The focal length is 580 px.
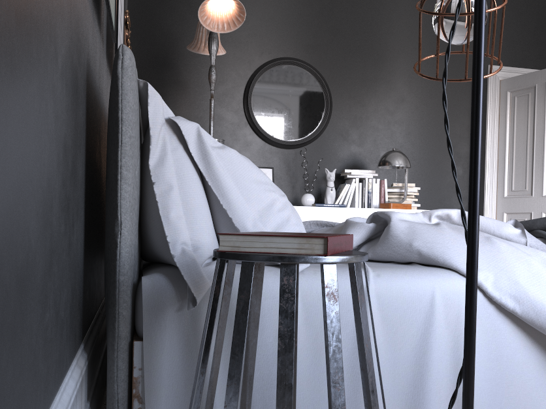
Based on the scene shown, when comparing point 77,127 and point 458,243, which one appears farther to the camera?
point 458,243

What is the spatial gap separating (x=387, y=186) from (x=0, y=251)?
5.59 meters

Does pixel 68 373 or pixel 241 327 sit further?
pixel 68 373

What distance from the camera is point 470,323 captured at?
652 mm

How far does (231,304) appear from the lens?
190cm

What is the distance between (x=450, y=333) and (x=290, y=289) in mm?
1016

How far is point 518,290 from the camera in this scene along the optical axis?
2080mm

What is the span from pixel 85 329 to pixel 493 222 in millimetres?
1683

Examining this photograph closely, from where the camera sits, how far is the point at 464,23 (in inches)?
43.8

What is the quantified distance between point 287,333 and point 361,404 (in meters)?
0.85

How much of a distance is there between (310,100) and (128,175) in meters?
4.32

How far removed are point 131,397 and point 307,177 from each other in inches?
153

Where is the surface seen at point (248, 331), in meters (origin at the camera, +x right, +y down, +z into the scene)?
(-0.07, 0.38, 1.70)

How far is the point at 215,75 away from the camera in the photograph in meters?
4.31

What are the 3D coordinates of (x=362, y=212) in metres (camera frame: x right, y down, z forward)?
(0.84, 0.08, 5.40)

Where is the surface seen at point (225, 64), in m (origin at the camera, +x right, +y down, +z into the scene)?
(-0.47, -1.38, 5.82)

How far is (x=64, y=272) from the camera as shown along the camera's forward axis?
57.6 inches

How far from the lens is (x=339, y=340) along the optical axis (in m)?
1.32

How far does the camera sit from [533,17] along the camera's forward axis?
6.59 meters

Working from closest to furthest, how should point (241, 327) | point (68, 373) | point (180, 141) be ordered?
point (241, 327) < point (68, 373) < point (180, 141)

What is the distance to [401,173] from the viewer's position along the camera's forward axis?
6206mm

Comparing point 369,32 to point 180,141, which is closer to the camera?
point 180,141

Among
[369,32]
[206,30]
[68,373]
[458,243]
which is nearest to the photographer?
[68,373]
